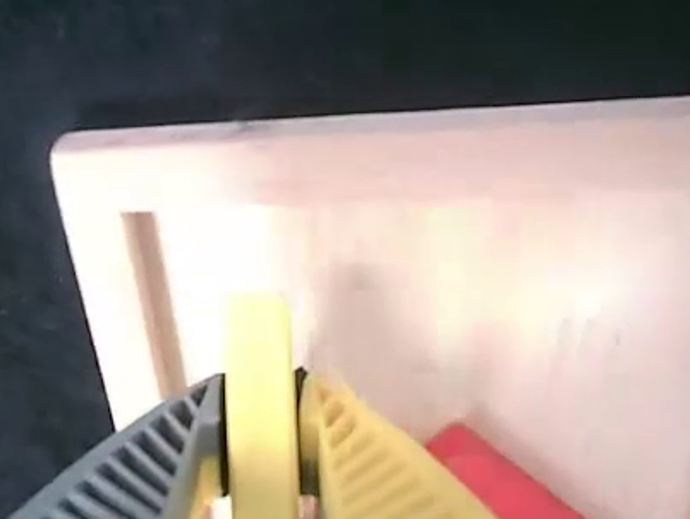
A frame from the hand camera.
- How far into the scene is the surface at (400, 9), counting from the camera in inches?
- 4.3 inches
- How much distance separates the camera from the tray at (438, 138) in inches?
- 4.4 inches
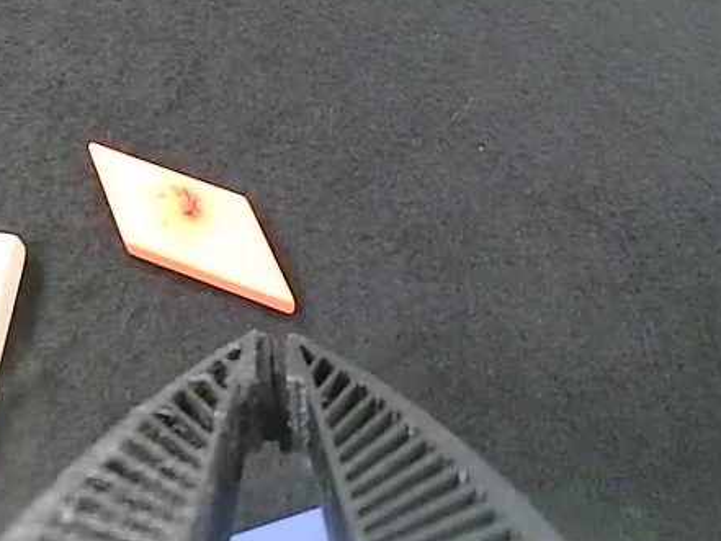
- How far into the scene is the orange parallelogram at (190, 224), counting from the camera in inches?
- 7.8 inches
- How much distance separates the camera from the surface at (56, 242) in inches?
- 7.9 inches
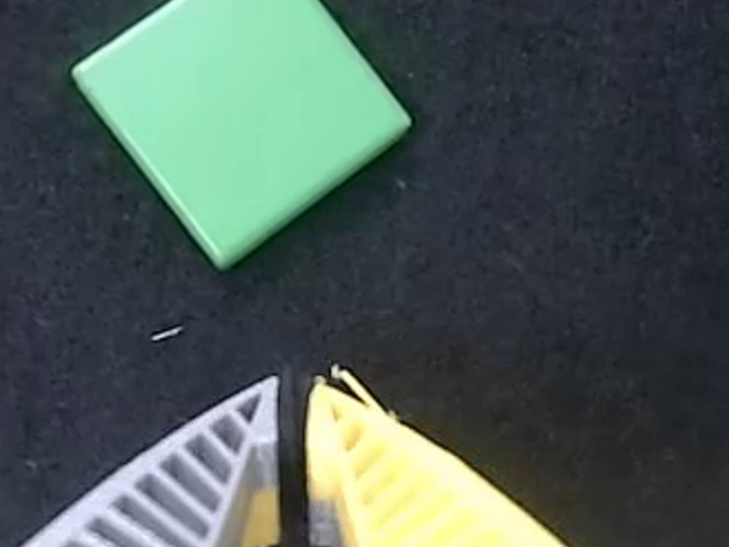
- How far into the scene is the green square at (241, 103), counting from the camera in inches?
- 5.6 inches
- How much distance separates the camera from the surface at (174, 196) in inches?
- 5.5 inches
